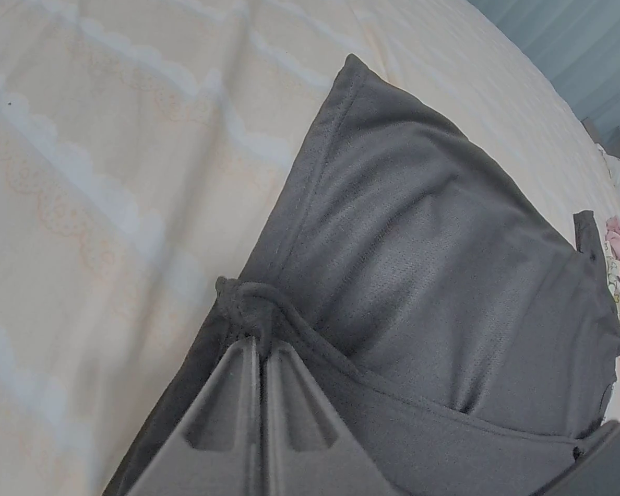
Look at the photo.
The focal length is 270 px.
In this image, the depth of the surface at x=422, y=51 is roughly 26.3 cm.
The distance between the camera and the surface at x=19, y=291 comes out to 6.6 cm.
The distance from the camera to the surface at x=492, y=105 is 30.6 cm.
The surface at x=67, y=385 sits 6.8 cm from the camera.
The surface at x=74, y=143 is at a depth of 8.7 cm.
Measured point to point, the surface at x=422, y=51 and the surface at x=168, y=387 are 37.9 cm apart.
